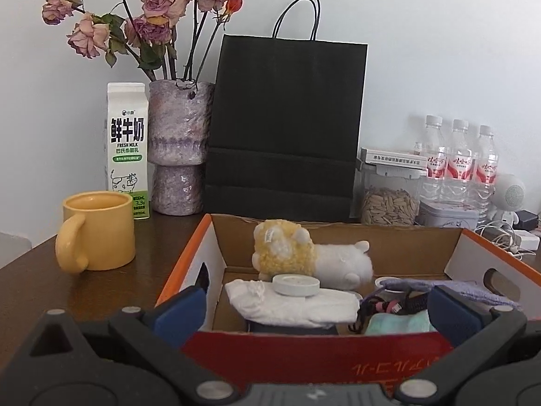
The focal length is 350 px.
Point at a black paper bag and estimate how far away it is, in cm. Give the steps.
Position in the image: (287, 100)
Opposite edges: (213, 99), (359, 114)
Size in the image = sqrt((359 - 213)**2 + (114 - 99)**2) = 147 px
Physical size ~ 24.5 cm
Depth = focal length * physical size / size in the image = 350 * 24.5 / 147 = 58.3 cm
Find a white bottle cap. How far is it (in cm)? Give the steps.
Position in the image: (297, 285)
Opposite edges: (272, 284), (319, 286)
Size in the image = sqrt((319 - 272)**2 + (286 - 284)**2) = 47 px
Physical size ~ 3.9 cm
Depth = focal length * physical size / size in the image = 350 * 3.9 / 47 = 29.0 cm
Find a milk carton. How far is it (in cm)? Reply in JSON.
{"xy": [126, 100], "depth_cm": 49.1}
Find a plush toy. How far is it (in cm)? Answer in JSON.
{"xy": [284, 248], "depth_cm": 30.2}
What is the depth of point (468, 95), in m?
0.669
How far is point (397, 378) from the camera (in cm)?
19.9
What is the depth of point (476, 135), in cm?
67.2
